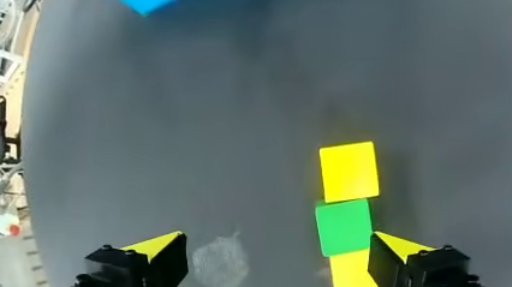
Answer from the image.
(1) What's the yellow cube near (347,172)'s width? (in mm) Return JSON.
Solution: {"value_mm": 29}
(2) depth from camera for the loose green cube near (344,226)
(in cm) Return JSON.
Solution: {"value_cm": 12.7}
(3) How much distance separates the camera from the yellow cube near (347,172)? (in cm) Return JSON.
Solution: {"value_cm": 12.9}
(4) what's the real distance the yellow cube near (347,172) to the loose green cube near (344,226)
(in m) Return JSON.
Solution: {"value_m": 0.029}
